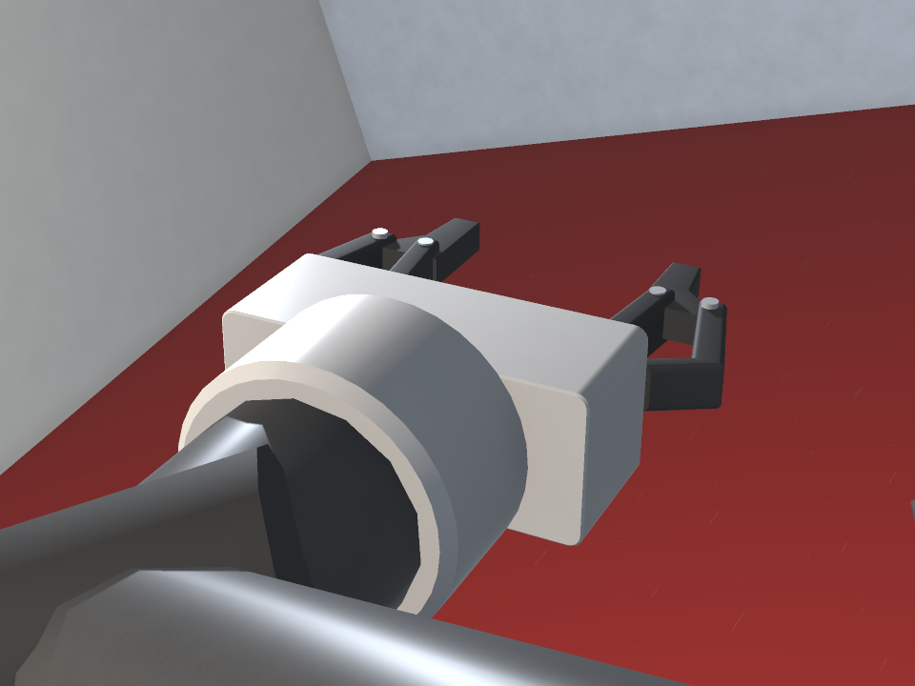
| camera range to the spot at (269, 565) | 28.2 cm. |
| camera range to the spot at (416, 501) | 35.5 cm. |
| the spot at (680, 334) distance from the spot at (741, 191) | 280.6 cm. |
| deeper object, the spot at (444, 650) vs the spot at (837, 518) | The spot at (837, 518). |
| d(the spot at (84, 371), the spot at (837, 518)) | 161.1 cm. |
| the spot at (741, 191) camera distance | 320.3 cm. |
